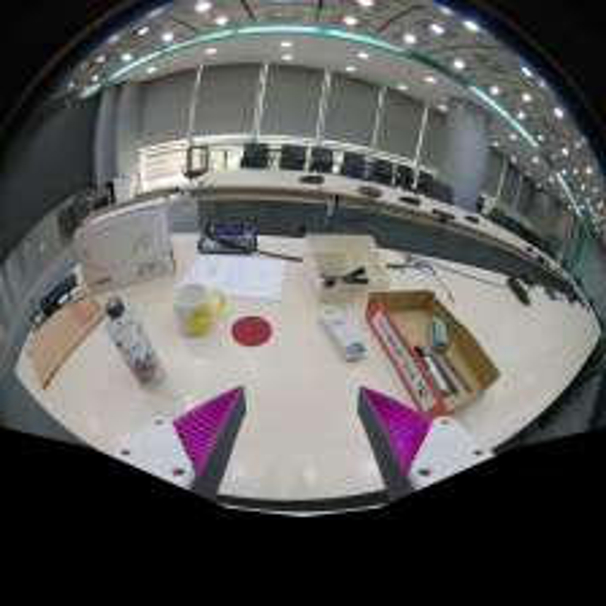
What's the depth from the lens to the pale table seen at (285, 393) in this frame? 0.408 m.
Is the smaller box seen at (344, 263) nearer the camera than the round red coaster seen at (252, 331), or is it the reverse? The round red coaster.
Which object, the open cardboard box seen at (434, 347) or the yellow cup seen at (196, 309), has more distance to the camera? The open cardboard box.
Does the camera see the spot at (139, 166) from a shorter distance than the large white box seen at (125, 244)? No.
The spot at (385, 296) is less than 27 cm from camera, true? No.
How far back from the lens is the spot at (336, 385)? 0.434 m.
